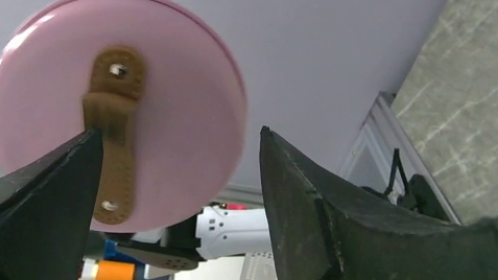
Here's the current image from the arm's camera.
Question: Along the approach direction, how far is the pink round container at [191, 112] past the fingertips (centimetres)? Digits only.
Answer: 1.1

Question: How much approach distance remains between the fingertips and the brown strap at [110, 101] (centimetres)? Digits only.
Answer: 0.8

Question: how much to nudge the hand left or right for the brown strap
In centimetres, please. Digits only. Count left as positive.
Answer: 2.4

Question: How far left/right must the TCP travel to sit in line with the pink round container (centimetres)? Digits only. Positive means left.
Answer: -0.4

